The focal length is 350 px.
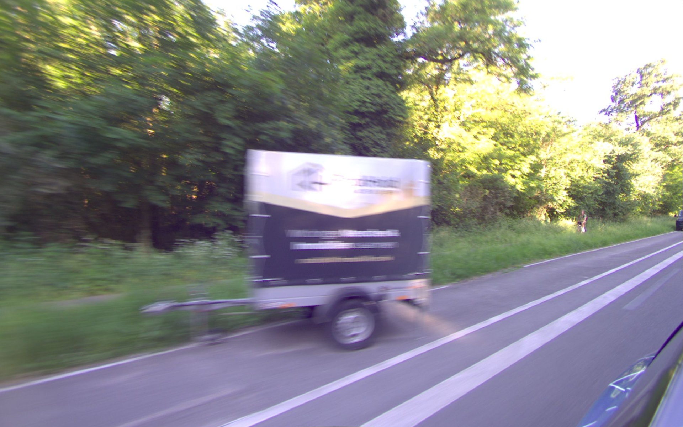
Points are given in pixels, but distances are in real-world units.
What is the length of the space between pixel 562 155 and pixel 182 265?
29.2 meters

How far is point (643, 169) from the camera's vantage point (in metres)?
35.7

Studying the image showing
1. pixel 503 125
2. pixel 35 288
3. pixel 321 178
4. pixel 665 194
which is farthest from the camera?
pixel 665 194

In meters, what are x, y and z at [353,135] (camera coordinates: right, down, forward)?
(0.67, -2.80, 13.98)

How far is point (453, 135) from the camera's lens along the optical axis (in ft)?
67.6

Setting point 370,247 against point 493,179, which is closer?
point 370,247

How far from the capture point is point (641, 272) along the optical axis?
8.96 metres

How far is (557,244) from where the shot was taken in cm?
1359

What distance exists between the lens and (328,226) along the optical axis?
4044 millimetres

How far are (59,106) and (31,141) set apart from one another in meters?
1.06

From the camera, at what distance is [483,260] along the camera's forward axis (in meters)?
9.69

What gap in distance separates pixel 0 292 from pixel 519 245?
1380 centimetres

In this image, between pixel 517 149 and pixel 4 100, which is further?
pixel 517 149

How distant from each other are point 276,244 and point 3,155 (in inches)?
306

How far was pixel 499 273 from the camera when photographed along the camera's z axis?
8971mm

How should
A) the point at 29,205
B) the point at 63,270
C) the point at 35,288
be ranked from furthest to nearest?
the point at 29,205 > the point at 63,270 > the point at 35,288

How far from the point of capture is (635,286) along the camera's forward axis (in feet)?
23.8

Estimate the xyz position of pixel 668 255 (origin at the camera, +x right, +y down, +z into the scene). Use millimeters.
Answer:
(11643, 1554, 12379)

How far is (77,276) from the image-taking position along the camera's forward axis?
676 centimetres

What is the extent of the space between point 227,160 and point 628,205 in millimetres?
47236

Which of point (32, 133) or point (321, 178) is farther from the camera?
point (32, 133)

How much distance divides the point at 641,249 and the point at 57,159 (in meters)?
20.1

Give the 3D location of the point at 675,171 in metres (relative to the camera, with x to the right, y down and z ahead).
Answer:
(57.02, -6.14, 59.46)
